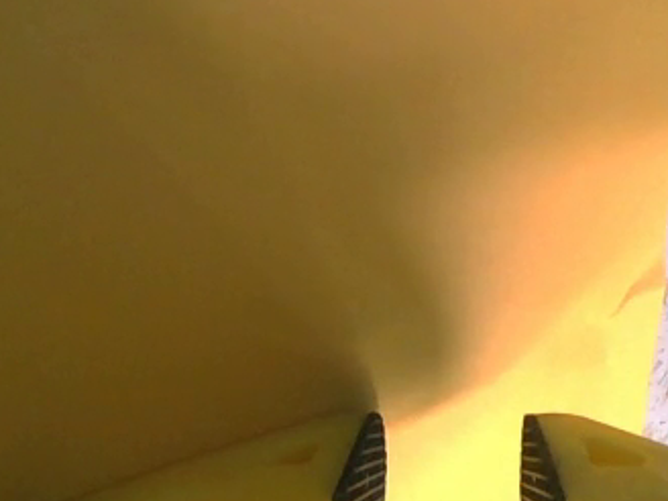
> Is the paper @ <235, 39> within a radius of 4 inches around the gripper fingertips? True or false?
true
